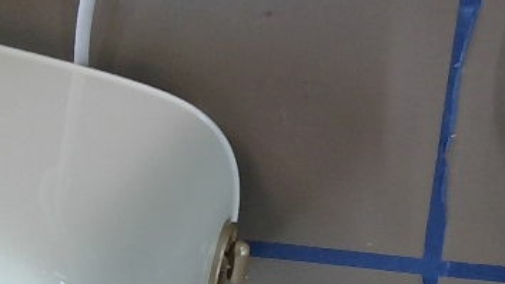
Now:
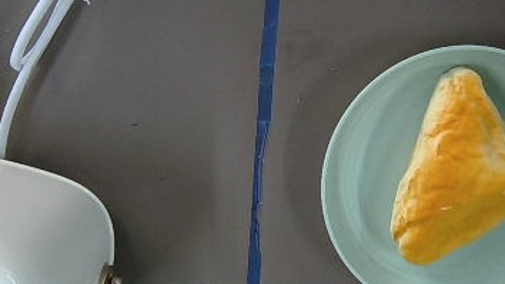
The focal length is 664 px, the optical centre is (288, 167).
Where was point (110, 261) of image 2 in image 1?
[233, 217]
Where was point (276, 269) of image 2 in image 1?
[468, 230]
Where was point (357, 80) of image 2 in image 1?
out of view
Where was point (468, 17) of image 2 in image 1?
out of view
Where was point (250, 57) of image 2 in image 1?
out of view
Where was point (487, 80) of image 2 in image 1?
out of view
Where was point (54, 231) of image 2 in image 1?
[147, 189]
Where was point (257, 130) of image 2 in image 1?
[457, 23]
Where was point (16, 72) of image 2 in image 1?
out of view
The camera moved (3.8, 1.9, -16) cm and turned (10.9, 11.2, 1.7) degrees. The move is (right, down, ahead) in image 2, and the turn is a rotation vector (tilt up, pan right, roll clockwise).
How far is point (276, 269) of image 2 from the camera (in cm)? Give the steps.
Same point in image 1: (468, 230)
Lens distortion: small
With the camera's turn undone = (468, 230) rotated by (-10.9, -11.2, -1.7) degrees = (341, 354)
Disparity in y = 354 - 269 = 85 px
Pixels from centre = 354 - 167 = 187 px
Depth = (focal length * move down - pixels from centre * move ahead) / disparity = (664 * 1.9 - 187 * (-16)) / 85 = (1261.6 - (-2992)) / 85 = 4253.6 / 85 = 50.0 cm
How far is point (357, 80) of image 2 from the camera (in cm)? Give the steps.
Same point in image 1: out of view, so can't triangulate
Estimated depth ~ 47.8 cm
